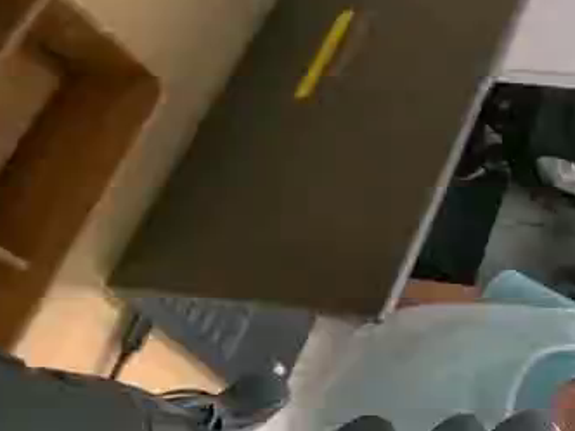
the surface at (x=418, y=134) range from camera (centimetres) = 36.9
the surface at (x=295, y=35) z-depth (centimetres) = 53.5
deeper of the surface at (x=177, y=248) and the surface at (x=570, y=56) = surface at (x=570, y=56)
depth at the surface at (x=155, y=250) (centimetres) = 49.1
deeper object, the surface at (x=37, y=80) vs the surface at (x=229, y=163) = surface at (x=229, y=163)
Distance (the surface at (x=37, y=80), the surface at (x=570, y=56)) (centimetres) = 46.6
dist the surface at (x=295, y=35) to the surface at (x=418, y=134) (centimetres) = 19.5
